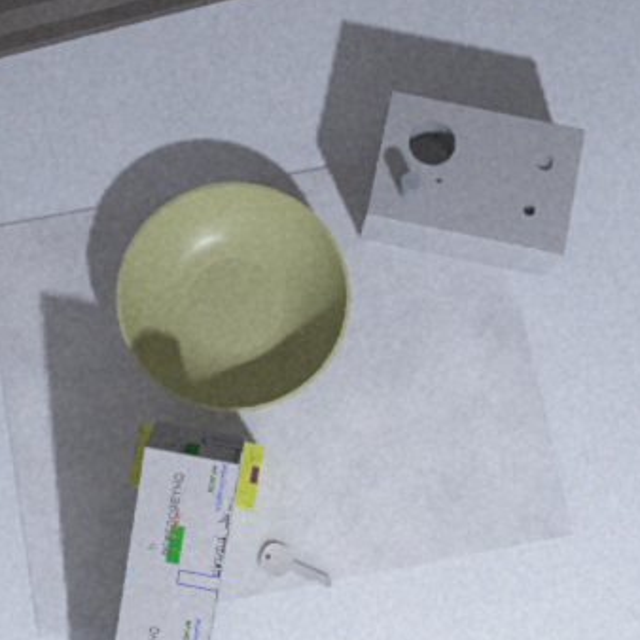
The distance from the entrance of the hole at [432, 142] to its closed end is 0.04 m.
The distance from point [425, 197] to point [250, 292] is 0.15 m.
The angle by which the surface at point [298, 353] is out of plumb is 49 deg.
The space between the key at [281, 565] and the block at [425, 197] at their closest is 0.23 m.
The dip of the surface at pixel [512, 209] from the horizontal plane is 0 deg.
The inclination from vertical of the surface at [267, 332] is 89 deg.
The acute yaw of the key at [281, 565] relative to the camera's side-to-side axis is 23 deg.
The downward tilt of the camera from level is 80 deg.
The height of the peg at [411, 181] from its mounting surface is 0.02 m.
